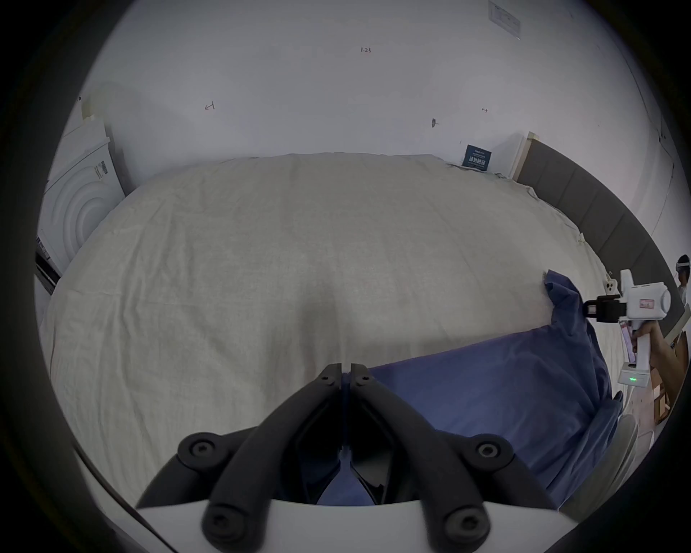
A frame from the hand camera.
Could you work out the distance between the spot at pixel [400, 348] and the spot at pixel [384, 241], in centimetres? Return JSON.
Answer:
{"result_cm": 18.0}
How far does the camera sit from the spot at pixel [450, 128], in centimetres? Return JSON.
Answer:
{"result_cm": 70.6}
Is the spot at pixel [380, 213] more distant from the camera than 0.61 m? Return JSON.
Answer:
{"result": false}
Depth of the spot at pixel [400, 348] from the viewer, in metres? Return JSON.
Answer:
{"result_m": 0.215}
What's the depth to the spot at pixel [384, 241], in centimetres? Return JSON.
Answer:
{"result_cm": 32.9}
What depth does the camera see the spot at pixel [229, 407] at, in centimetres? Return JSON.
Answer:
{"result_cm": 15.7}
